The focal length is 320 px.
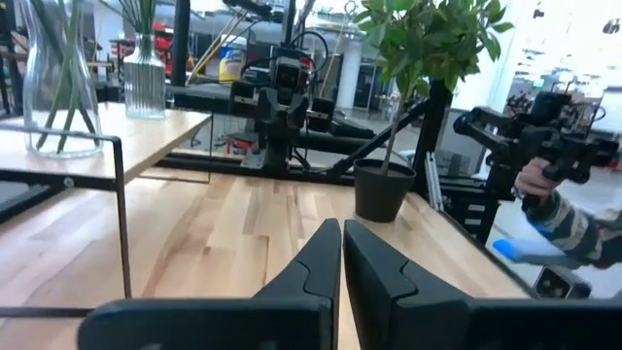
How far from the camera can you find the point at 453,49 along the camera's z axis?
580 millimetres

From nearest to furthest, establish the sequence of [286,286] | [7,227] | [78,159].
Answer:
[286,286] → [78,159] → [7,227]

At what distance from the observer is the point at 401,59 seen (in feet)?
1.952

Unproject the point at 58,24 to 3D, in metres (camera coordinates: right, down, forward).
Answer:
(-0.259, -0.156, 0.317)

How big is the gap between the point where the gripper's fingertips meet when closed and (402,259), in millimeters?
36

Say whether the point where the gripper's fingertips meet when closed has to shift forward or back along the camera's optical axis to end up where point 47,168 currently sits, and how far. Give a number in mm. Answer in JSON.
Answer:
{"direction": "forward", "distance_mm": 159}

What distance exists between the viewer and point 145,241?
461 mm

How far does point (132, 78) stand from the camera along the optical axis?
0.556 m

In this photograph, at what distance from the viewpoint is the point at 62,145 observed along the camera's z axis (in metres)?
0.300

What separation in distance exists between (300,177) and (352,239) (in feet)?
2.477

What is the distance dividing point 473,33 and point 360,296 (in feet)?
2.047

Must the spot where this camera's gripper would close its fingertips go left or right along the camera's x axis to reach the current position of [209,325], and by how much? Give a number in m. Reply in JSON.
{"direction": "left", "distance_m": 0.022}

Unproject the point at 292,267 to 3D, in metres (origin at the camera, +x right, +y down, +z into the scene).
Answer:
(-0.005, 0.020, 0.070)

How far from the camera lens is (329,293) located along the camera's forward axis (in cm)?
6.0

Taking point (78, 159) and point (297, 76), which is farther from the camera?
point (297, 76)

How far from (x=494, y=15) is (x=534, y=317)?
2.252 feet

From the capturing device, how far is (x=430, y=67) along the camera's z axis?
0.604m

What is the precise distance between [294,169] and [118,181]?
611mm

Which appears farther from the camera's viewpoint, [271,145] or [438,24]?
[271,145]

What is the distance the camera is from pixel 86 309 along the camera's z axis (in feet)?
1.070

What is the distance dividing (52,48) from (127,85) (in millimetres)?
248

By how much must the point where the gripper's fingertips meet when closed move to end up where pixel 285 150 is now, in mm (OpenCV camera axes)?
(-86, -93, 732)

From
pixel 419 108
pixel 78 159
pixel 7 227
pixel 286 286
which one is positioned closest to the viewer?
pixel 286 286

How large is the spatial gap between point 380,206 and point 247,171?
1.161ft

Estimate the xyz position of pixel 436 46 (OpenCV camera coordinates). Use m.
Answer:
(0.226, -0.242, 0.574)

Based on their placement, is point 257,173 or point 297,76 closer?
point 297,76

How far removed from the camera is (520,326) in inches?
1.40
